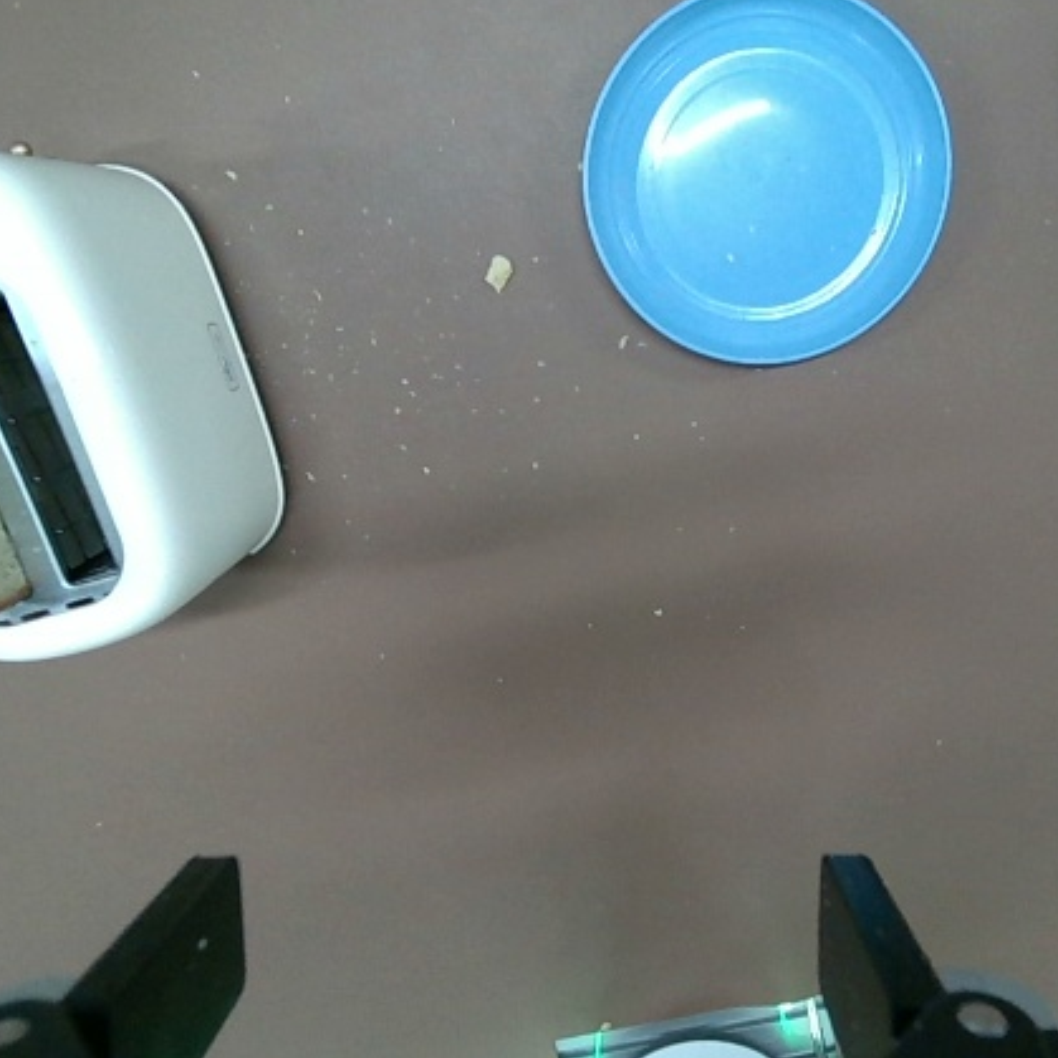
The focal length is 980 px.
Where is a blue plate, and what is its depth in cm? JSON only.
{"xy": [771, 152], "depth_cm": 53.8}
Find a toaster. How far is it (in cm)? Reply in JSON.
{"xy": [59, 291], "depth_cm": 40.6}
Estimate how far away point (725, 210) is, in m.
0.545
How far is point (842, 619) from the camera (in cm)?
61.5
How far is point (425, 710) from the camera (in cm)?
63.0
